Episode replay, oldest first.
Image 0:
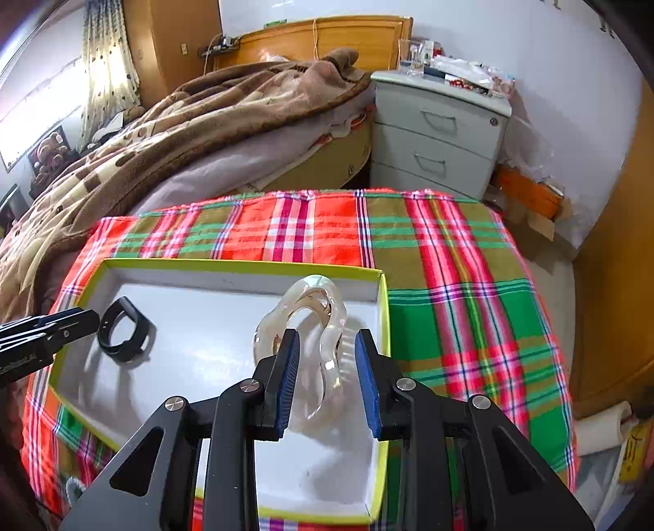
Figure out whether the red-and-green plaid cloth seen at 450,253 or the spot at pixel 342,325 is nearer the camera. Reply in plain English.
For the spot at pixel 342,325 versus the red-and-green plaid cloth seen at 450,253, closer to the camera is the spot at pixel 342,325.
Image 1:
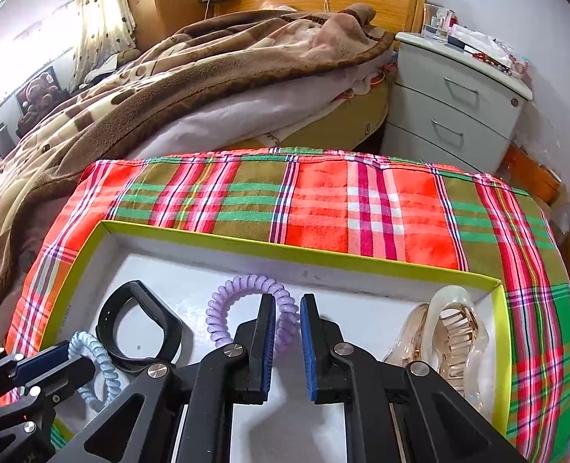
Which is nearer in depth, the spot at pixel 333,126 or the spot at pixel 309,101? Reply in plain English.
From the camera's viewpoint, the closer of the spot at pixel 333,126 and the spot at pixel 309,101 is the spot at pixel 309,101.
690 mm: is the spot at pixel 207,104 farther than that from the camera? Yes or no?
No
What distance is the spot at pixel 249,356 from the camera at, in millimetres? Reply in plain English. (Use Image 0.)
The spot at pixel 249,356 appears at a camera distance of 159 mm.
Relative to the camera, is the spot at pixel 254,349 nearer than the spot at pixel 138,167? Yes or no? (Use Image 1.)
Yes
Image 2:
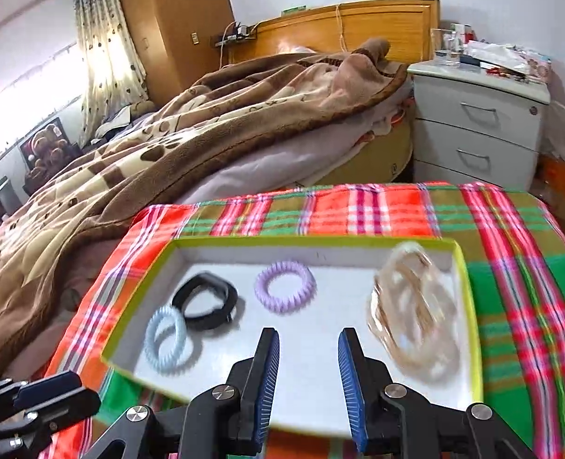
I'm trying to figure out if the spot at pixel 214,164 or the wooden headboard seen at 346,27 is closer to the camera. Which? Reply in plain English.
Of the wooden headboard seen at 346,27 and the spot at pixel 214,164, the one nearer the lens is the spot at pixel 214,164.
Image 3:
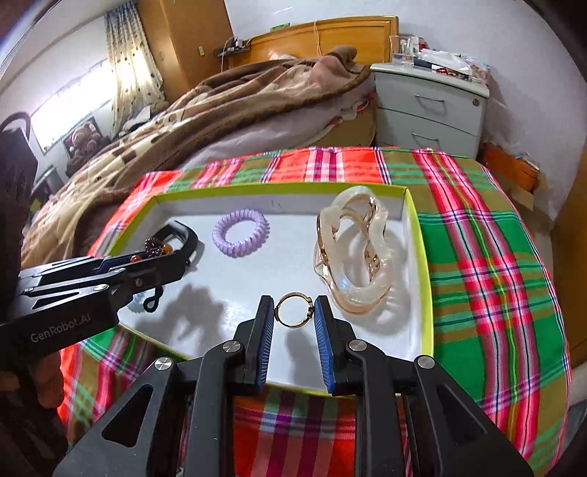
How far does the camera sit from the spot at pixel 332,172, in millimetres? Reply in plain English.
The spot at pixel 332,172 sits 237 mm from the camera.
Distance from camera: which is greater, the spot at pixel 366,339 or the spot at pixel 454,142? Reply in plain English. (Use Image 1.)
When the spot at pixel 366,339 and the spot at pixel 454,142 are compared by camera distance, the farther is the spot at pixel 454,142.
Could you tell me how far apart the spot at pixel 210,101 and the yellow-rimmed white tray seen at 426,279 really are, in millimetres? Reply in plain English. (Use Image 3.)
The direct distance between the spot at pixel 210,101 and the yellow-rimmed white tray seen at 426,279 works out to 1038 mm.
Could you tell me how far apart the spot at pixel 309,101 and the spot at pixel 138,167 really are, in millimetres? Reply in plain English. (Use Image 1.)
The 3D distance between the spot at pixel 309,101 and the spot at pixel 138,167 comes to 355 mm.
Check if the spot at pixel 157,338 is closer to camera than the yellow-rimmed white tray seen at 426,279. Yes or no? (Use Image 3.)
No
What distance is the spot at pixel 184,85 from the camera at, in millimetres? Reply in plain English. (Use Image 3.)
The spot at pixel 184,85 appears at a camera distance of 1377 mm.
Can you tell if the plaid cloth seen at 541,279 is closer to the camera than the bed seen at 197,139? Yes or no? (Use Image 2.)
Yes
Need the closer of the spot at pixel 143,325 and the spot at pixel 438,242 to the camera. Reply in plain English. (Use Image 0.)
In the depth comparison of the spot at pixel 143,325 and the spot at pixel 438,242, the closer one is the spot at pixel 143,325.
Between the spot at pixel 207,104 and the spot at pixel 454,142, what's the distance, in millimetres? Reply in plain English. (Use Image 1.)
The actual distance between the spot at pixel 207,104 and the spot at pixel 454,142 is close to 643 mm.
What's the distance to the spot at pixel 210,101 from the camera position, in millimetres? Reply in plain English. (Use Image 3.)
The spot at pixel 210,101 sits 792 mm from the camera.
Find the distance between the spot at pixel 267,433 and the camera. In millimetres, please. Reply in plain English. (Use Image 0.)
The spot at pixel 267,433 is at a depth of 64 mm.
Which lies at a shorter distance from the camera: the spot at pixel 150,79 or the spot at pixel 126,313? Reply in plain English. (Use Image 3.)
Of the spot at pixel 126,313 and the spot at pixel 150,79, the one nearer the lens is the spot at pixel 126,313.
